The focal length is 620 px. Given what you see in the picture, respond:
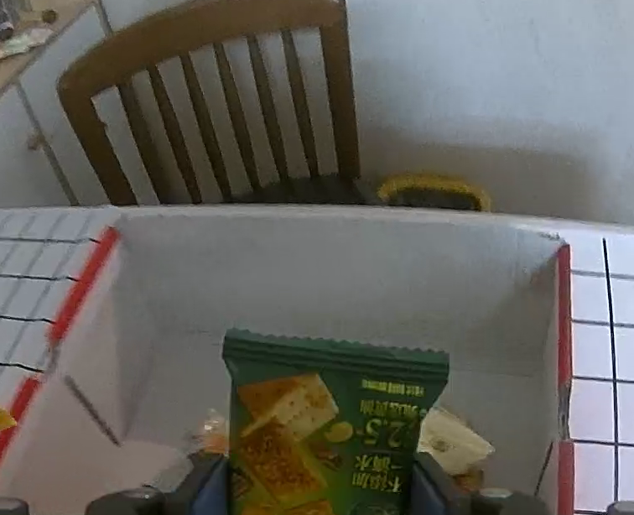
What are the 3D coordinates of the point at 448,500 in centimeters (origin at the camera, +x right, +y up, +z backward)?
(2.3, -4.2, -10.2)

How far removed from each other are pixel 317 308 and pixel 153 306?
0.393 feet

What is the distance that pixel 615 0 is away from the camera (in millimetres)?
915

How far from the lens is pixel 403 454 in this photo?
0.128 meters

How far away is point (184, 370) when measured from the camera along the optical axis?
1.403 ft

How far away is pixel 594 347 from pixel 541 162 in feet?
2.884

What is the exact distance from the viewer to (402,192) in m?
1.233

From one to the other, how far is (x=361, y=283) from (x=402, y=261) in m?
0.032

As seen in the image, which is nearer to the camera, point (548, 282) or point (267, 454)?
point (267, 454)

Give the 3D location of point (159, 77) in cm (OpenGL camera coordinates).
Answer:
(-24.3, 28.3, -92.8)

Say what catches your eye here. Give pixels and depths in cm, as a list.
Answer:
- pale snack (454,438): 30.0 cm
- green cracker packet (324,463): 13.0 cm
- box (333,270): 37.8 cm

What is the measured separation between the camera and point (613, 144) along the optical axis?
3.678 feet

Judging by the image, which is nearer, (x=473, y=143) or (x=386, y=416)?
(x=386, y=416)

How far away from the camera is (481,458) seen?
290mm

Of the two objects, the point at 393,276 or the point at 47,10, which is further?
the point at 47,10

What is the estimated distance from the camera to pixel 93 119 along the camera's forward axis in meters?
0.890

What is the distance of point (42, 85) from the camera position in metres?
0.930

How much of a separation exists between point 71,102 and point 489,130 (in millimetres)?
757
